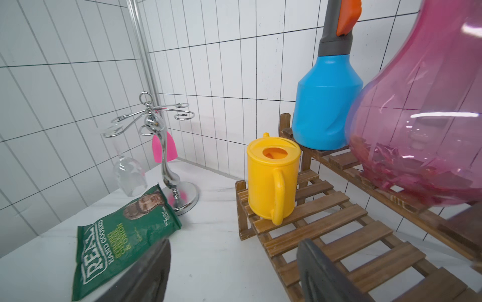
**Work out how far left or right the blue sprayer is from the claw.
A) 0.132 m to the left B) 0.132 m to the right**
B

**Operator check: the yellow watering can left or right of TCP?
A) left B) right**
B

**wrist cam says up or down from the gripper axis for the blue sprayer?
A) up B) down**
A

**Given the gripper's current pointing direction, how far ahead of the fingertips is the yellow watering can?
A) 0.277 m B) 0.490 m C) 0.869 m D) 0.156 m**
D

